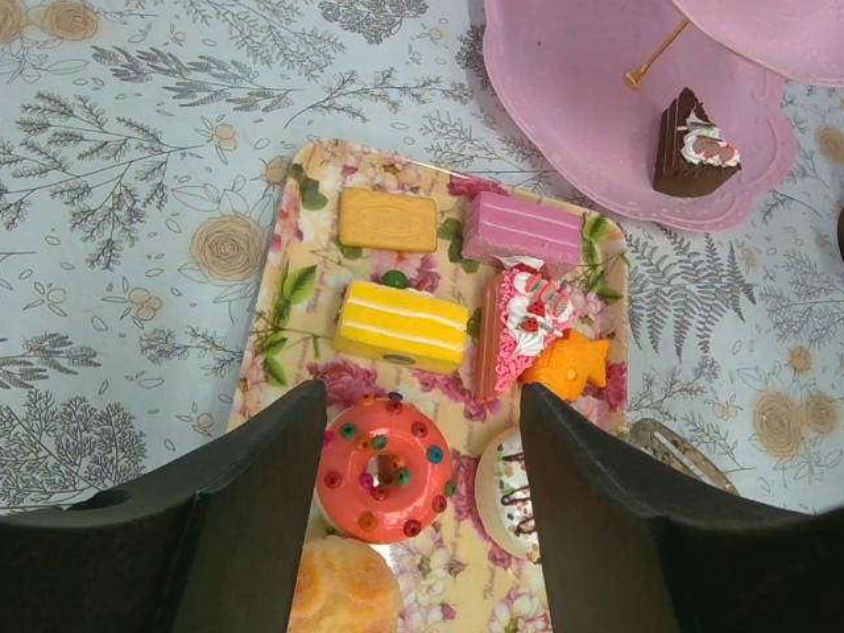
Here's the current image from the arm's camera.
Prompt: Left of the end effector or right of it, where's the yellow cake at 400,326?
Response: left

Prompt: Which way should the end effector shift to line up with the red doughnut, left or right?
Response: left

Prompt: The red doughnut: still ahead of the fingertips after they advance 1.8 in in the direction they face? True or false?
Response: False

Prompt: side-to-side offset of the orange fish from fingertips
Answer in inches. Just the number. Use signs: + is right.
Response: 3.1

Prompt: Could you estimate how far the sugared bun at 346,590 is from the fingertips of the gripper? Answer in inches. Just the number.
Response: 5.3

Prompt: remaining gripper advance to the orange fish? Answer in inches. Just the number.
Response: 4.1

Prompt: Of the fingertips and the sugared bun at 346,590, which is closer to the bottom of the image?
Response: The sugared bun at 346,590

